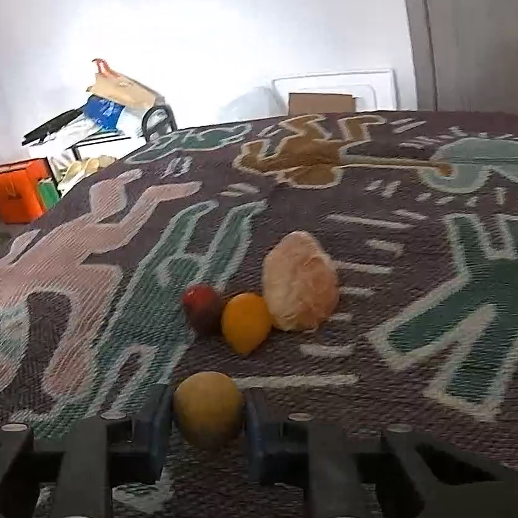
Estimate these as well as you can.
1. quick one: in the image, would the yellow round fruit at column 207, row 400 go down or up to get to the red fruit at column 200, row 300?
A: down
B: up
B: up
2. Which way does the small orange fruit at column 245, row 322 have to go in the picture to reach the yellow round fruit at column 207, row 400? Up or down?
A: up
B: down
B: down
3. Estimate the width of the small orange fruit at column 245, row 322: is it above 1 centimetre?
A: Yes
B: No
A: Yes
